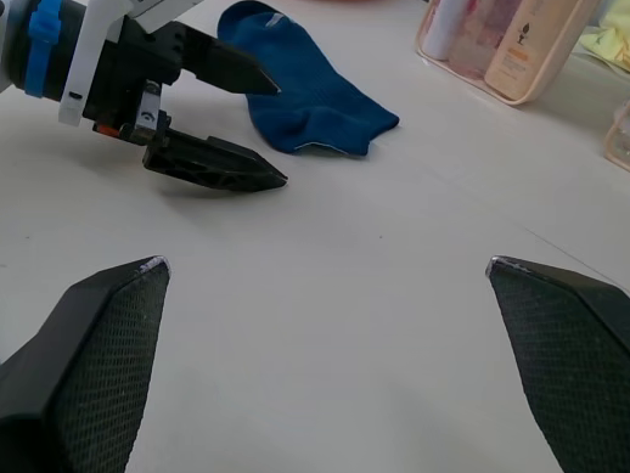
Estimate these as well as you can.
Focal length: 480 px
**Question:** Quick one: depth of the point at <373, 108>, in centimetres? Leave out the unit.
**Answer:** 32.7

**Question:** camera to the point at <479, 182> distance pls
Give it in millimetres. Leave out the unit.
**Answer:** 299

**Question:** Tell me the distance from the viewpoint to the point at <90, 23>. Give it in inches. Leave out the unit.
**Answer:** 7.1

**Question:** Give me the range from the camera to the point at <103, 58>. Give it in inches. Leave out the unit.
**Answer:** 7.8

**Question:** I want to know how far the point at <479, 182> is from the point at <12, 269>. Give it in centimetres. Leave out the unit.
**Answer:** 25.6

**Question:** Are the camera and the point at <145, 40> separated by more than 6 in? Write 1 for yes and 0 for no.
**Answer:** 1

